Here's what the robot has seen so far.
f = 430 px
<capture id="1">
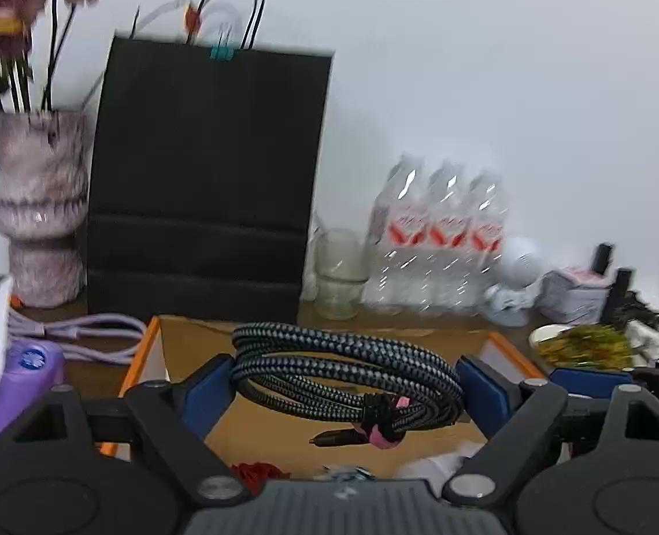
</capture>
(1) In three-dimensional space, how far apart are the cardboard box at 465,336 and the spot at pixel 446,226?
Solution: About 0.206 m
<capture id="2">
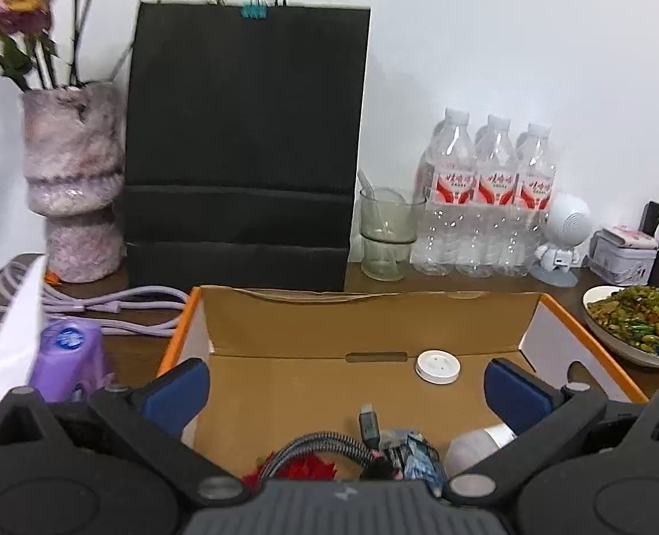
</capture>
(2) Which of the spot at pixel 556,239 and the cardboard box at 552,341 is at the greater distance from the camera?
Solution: The spot at pixel 556,239
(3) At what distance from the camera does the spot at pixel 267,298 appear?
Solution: About 0.368 m
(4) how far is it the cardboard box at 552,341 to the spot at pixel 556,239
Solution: About 0.274 m
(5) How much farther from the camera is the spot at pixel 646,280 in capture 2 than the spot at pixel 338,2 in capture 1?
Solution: 0.108 m
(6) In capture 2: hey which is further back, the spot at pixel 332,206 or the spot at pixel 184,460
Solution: The spot at pixel 332,206
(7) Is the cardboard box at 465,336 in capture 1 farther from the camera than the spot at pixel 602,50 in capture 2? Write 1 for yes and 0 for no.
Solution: 0
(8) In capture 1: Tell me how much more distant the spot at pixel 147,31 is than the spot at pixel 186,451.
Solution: About 0.359 m
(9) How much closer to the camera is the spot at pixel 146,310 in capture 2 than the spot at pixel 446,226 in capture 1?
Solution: 0.135 m
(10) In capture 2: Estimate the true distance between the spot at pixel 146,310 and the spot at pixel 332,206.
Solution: About 0.237 m
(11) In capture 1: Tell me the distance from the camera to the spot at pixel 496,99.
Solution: About 0.584 m
